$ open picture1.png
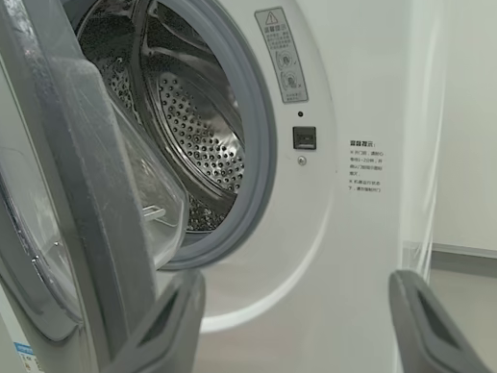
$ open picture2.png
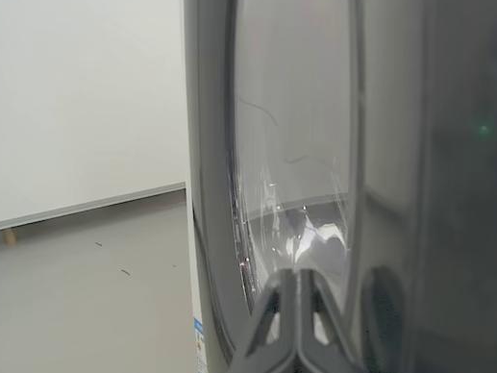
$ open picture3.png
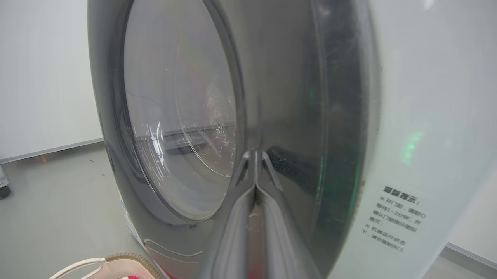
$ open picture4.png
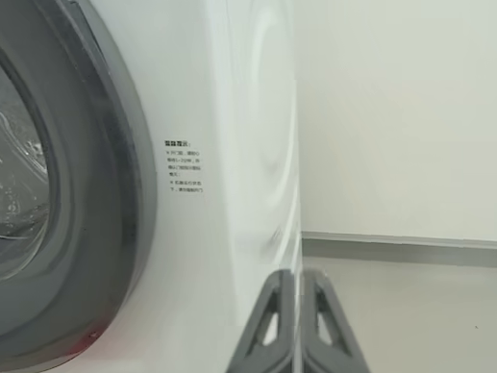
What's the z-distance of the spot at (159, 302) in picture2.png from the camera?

37.1 in

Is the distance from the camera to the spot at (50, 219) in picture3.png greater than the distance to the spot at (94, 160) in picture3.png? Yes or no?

no

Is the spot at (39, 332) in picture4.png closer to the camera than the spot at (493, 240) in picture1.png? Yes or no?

yes

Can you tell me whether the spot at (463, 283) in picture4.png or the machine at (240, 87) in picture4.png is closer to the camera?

the machine at (240, 87) in picture4.png

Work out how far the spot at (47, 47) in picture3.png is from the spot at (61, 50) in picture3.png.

1.8 in

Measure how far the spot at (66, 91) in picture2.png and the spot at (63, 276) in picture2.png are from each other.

15.5 in

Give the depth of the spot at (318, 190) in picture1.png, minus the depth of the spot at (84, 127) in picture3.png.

-17.5 in

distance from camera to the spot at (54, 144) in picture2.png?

40.9 in

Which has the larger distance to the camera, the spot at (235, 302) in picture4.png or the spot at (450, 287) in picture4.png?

the spot at (450, 287) in picture4.png

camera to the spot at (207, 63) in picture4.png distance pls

14.3 in

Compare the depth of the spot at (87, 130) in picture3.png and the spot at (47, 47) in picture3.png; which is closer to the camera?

the spot at (47, 47) in picture3.png

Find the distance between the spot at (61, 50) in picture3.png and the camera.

29.2 in

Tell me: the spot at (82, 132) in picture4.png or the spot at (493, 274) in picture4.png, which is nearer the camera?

the spot at (82, 132) in picture4.png

